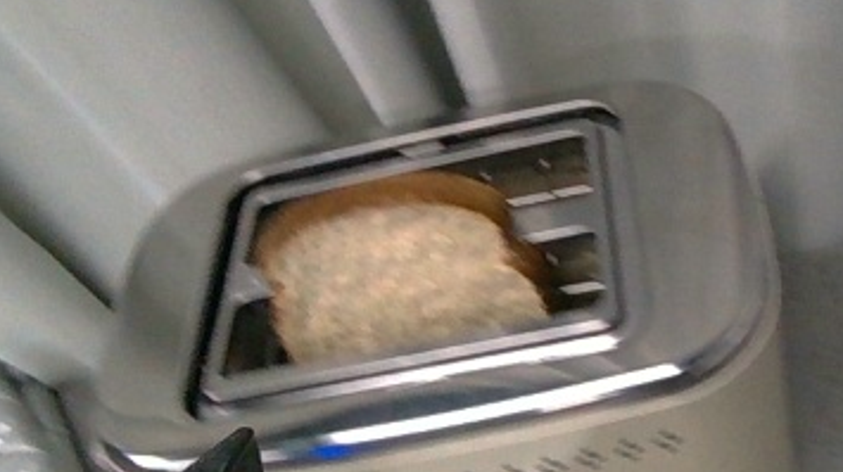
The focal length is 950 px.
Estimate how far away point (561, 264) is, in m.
0.339
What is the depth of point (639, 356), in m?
0.298
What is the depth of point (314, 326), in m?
0.342
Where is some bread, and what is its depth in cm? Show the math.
Position in the image: (404, 262)
Edge pixels: (270, 289), (517, 240)
Apparent size = √((517 − 270)² + (289 − 240)²) = 252 px
True size ≈ 9.2 cm
Distance = focal length × true size / apparent size = 950 × 9.2 / 252 = 34.7 cm
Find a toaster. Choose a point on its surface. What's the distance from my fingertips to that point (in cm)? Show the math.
Where the fingertips would meet: pixel (626, 456), depth ≈ 10.0 cm
Toaster: pixel (590, 456), depth ≈ 31.7 cm
Ahead = object depth − fingertip depth = 31.7 − 10.0 = 21.7 cm
Right of the fingertips ≈ 0.5 cm
Down from the fingertips ≈ 4.9 cm
Distance = √(ahead² + right² + down²) = √(21.7² + 0.5² + 4.9²) = 22.3 cm
